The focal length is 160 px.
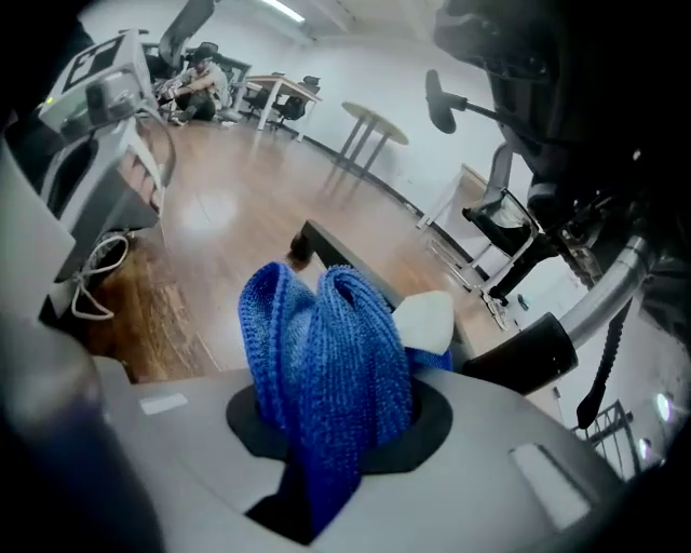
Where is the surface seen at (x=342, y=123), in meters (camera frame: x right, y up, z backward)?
(-0.005, 2.269, -1.983)

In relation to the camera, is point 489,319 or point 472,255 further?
point 472,255

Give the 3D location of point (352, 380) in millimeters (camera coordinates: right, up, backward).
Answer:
(4, -49, -65)

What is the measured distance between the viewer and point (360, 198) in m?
1.122

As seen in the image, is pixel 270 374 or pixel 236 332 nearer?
pixel 270 374

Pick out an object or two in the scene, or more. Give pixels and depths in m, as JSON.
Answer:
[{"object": "wood floor", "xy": [216, 206], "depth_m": 0.343}]

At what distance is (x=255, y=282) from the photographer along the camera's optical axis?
7.9cm

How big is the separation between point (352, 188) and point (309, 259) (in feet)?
3.542

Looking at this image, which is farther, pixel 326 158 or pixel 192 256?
pixel 326 158

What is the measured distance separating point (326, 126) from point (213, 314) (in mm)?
3062

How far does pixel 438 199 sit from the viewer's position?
1.445 meters

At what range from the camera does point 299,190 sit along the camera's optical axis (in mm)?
683

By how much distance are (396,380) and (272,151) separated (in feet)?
4.706

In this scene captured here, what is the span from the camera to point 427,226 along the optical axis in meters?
1.966

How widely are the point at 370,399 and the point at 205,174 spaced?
72.4cm

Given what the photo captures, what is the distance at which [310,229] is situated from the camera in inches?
11.67

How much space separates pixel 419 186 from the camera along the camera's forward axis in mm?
2080

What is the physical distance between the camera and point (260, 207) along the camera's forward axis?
43.7cm
